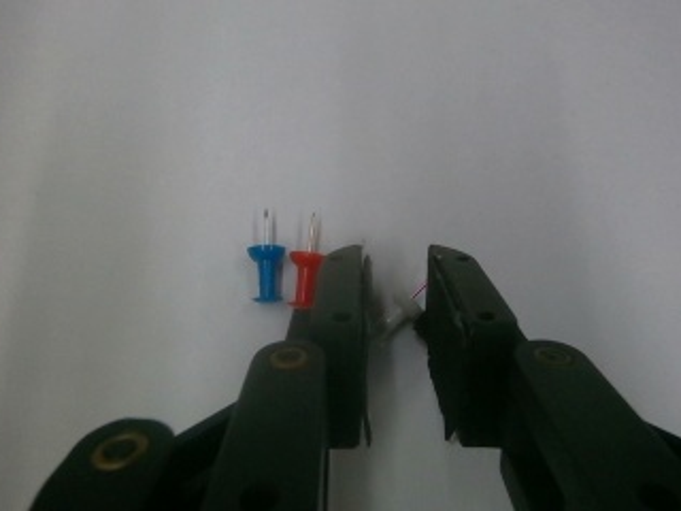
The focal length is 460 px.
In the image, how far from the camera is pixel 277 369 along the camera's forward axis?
0.204ft

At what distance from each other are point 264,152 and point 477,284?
2.65 inches

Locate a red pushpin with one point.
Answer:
[307, 275]

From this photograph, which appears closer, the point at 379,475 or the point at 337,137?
the point at 379,475

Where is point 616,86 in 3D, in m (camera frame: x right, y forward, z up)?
(0.080, 0.131, 0.049)

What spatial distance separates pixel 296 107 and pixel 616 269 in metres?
0.094

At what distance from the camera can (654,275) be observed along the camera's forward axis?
0.117 m

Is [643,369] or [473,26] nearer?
[643,369]

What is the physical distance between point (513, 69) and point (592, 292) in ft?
0.217

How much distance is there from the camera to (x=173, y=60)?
12.6cm

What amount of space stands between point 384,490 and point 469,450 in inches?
0.84

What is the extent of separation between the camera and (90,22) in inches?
5.02

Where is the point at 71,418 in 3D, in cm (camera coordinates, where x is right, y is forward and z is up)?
(-5.9, 10.2, -3.6)

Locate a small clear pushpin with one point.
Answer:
(396, 314)

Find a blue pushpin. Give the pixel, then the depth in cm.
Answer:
(264, 273), 10.8 cm

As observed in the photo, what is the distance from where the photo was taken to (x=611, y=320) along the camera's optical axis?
11.4cm

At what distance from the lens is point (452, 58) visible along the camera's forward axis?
13.0 centimetres

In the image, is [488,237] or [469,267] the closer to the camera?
[469,267]

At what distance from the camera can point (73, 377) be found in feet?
0.341

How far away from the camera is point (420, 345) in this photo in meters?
0.110
